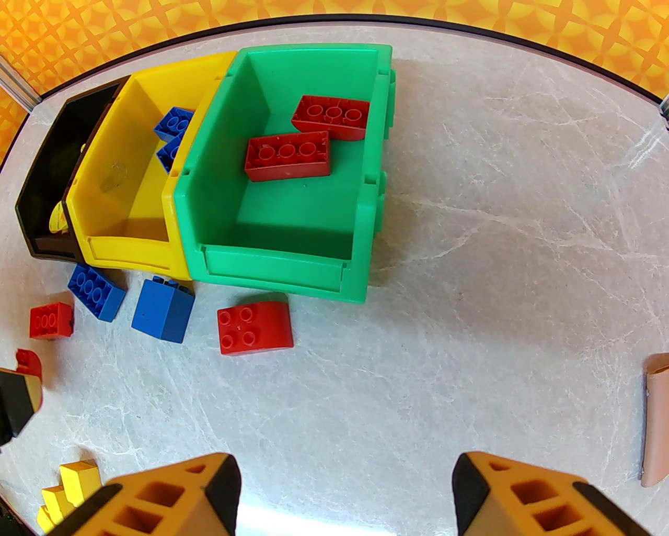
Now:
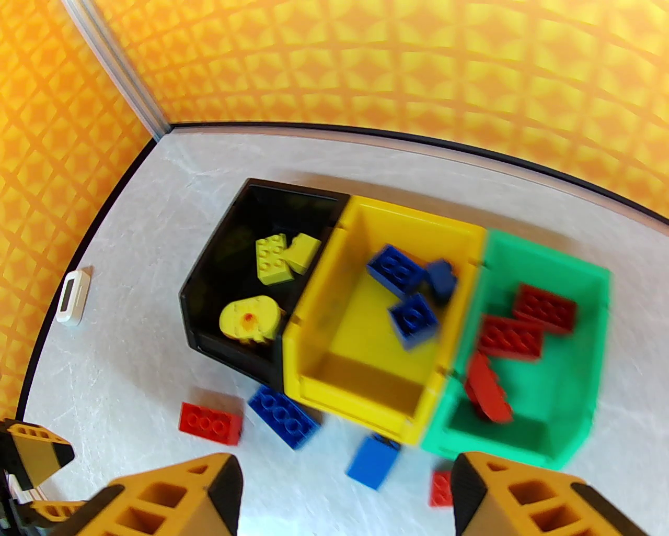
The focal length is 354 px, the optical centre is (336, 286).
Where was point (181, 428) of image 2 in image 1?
[30, 334]
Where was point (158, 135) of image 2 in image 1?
[31, 108]
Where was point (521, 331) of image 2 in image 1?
[300, 142]
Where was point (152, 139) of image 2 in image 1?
[28, 114]
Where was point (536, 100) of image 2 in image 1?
out of view
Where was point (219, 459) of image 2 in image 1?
on the gripper
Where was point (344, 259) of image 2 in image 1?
[124, 126]
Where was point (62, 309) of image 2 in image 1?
out of view
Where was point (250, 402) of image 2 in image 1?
[70, 286]
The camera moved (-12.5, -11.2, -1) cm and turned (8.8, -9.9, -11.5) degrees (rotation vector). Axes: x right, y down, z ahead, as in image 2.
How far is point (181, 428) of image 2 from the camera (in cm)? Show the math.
Match in image 1: (30, 334)
Lens distortion: too large to triangulate
Depth by eye ≈ 30.8 cm
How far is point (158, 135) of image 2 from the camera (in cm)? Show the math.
Match in image 1: (31, 108)
Lens distortion: too large to triangulate
Depth by eye ≈ 61.5 cm
